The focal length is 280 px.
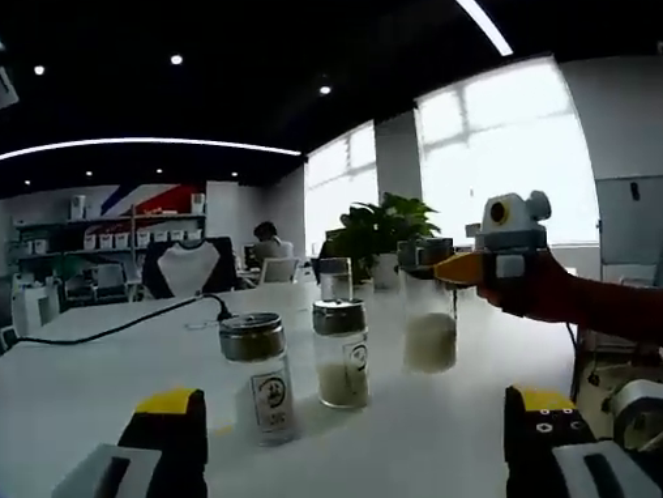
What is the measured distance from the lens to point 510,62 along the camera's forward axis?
5.594 ft

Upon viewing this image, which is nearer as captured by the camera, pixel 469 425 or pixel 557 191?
pixel 469 425

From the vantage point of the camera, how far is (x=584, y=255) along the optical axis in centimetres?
142.8

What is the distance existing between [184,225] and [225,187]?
113.0 centimetres

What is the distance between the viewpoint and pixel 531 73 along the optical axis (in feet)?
5.29

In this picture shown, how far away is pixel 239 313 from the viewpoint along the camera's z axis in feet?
2.11

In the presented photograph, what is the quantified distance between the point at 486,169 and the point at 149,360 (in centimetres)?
263.5

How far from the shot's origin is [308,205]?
14.756ft

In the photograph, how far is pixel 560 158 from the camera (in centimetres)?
155.5

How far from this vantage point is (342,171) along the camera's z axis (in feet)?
12.50

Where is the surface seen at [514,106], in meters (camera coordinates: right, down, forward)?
(1.599, -1.344, 1.829)

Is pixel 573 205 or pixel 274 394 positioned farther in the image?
pixel 573 205

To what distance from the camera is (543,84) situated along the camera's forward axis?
1546 millimetres

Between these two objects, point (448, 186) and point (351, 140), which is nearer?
point (448, 186)

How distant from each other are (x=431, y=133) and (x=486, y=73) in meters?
0.92

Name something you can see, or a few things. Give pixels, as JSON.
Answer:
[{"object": "black cable", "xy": [125, 324]}]

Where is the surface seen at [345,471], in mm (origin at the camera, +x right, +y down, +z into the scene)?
(5, 129, 122)

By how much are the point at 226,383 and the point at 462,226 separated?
8.308ft
